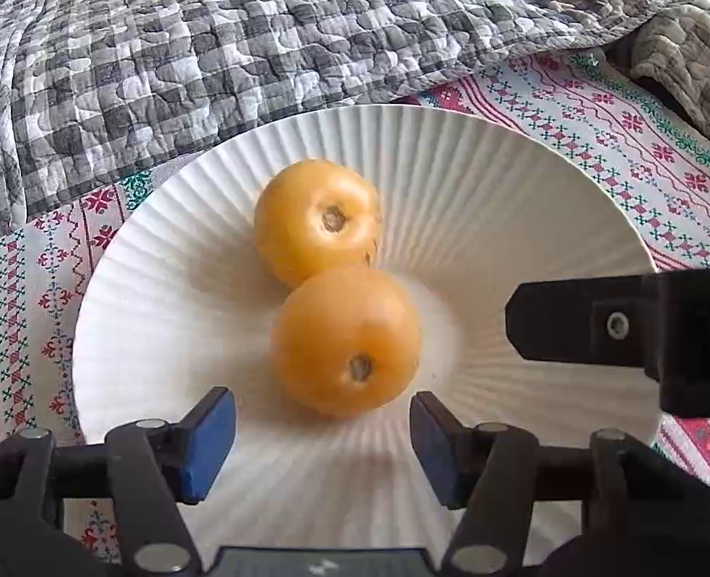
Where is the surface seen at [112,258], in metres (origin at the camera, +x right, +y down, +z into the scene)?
(-0.097, -0.012, 0.201)

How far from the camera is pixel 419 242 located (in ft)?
0.756

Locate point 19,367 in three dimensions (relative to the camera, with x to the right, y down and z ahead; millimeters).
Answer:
(-152, 37, 209)

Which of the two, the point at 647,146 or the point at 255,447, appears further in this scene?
the point at 647,146

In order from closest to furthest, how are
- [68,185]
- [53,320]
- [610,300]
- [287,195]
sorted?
1. [610,300]
2. [287,195]
3. [53,320]
4. [68,185]

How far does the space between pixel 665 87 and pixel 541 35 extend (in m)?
0.093

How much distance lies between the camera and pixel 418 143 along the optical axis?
24.0 centimetres

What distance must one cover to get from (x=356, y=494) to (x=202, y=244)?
12.1 cm

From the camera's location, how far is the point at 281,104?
0.938 feet

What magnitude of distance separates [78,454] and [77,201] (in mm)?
224

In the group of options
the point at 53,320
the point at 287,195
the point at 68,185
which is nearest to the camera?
the point at 287,195

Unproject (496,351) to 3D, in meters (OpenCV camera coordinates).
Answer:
(0.054, 0.024, 0.199)

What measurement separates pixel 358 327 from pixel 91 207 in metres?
0.188

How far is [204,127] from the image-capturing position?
28.2 cm

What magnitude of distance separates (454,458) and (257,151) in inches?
7.14

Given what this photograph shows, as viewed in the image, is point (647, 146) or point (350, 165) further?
point (647, 146)

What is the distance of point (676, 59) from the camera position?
28.9 centimetres

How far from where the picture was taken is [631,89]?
31.7cm

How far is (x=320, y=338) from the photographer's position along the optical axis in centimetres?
16.6

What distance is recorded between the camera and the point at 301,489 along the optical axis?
0.526 ft

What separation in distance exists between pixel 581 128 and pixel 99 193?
0.283 m

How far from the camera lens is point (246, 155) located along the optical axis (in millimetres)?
239

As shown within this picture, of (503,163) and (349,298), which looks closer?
(349,298)
